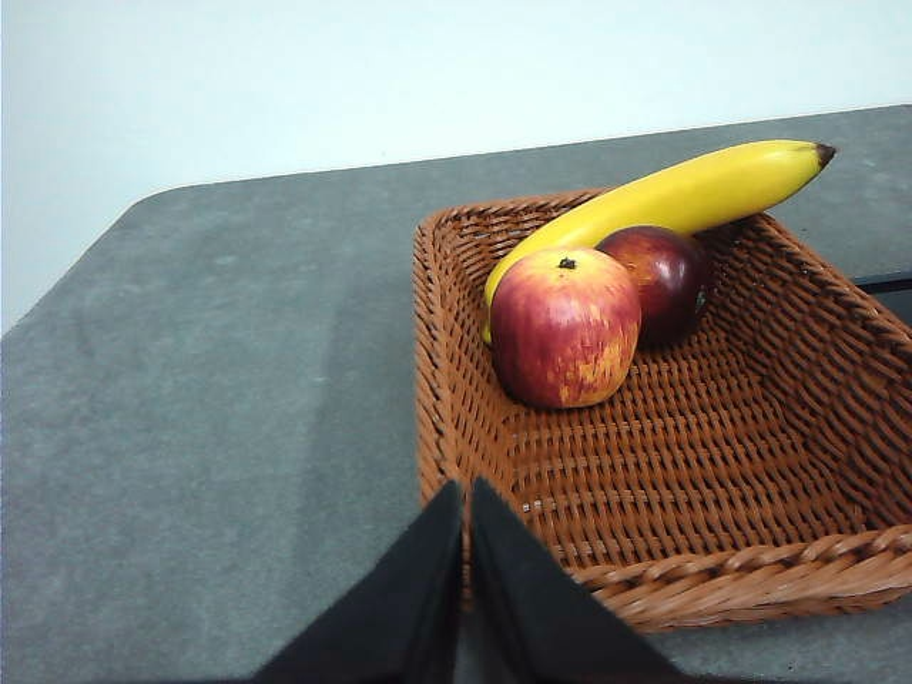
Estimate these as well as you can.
Q1. For someone standing in front of the camera and facing it, is the wicker basket located at (736, 488) to their right or left?
A1. left

Q2. To keep the banana in the shot while discarding one half, right or left, which half goes?
A2. left

Q3. To slide the banana horizontally in the image until it touches the red apple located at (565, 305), which way does the banana move, left or right?
A3. left

Q4. Starting at the middle of the photo, does the path to the wicker basket located at (736, 488) head away from or towards the right border?
A4. towards

Q5. In pixel coordinates with the origin at the top-left and y increasing downward, which has the larger y value: the banana or the red apple?
A5. the red apple

